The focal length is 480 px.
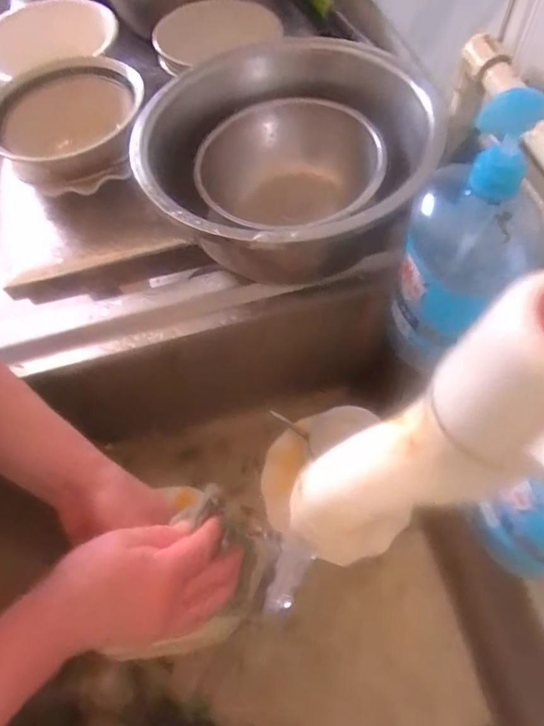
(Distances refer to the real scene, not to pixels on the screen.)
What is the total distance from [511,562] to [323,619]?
11.80 inches

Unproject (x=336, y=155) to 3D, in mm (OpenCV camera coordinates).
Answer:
(82, -262, 607)

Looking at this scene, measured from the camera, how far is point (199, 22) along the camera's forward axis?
2.597 ft

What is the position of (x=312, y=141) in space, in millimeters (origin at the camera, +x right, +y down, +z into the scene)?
(51, -281, 609)

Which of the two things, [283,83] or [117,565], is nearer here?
[117,565]

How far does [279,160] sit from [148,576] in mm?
512

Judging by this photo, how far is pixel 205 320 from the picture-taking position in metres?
0.573

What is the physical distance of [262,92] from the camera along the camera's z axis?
2.084 feet

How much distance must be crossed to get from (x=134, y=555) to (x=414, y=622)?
442mm

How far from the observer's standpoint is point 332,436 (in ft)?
2.229

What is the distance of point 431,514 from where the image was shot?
640 millimetres

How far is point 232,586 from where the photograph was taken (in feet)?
1.319

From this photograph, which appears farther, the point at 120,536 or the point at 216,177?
the point at 216,177

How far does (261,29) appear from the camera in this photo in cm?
72.5

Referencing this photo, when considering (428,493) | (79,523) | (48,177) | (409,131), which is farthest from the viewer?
(48,177)

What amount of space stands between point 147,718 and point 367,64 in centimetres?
83.3

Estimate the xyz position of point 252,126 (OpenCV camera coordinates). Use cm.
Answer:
(-2.5, -30.2, 61.4)

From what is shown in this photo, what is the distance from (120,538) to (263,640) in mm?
364

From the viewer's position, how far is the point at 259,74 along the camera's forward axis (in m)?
0.613

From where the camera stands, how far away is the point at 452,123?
20.97 inches

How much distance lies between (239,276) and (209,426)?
282 millimetres

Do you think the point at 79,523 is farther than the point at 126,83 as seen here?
No

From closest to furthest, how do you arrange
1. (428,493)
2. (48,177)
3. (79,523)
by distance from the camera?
1. (428,493)
2. (79,523)
3. (48,177)
